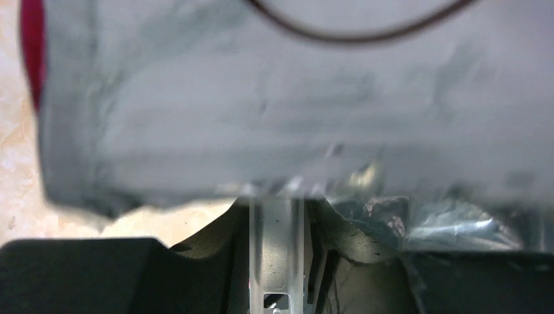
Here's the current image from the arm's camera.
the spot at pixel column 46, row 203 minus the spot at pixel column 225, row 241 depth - 13 centimetres
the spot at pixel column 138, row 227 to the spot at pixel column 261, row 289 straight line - 17 centimetres
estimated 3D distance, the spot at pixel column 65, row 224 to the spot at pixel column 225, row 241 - 21 centimetres
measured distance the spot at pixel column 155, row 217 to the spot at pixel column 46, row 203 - 8 centimetres
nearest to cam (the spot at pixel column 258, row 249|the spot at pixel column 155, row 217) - the spot at pixel column 258, row 249
